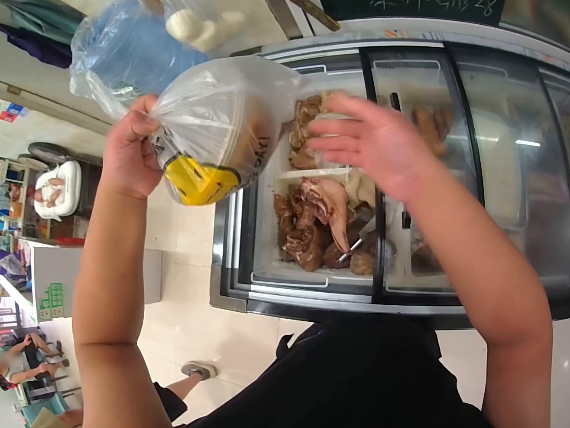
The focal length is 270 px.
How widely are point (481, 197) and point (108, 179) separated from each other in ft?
2.314

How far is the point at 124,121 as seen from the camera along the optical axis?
0.702ft

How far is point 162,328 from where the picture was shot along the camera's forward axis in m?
1.689

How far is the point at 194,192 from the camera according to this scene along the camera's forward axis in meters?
0.256

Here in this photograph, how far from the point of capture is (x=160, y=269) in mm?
1738

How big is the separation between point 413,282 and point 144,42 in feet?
2.880

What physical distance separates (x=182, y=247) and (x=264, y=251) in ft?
3.393

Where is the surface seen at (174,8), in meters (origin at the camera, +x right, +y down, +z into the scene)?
(-0.225, -0.464, 0.423)

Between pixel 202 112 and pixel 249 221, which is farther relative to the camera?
pixel 249 221

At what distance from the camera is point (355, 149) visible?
313 millimetres

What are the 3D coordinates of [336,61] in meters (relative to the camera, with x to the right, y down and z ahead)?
(0.171, -0.464, 0.712)

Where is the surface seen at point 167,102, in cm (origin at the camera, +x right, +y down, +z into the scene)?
(-11.0, -10.9, 22.2)

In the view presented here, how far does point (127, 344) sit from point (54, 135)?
1.621m

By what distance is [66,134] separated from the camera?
1.139 meters

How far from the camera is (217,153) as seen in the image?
0.237 meters

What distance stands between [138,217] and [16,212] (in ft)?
8.538

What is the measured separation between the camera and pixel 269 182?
32.77 inches

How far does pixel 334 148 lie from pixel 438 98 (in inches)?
26.32

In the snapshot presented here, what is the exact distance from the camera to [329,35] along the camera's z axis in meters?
0.664
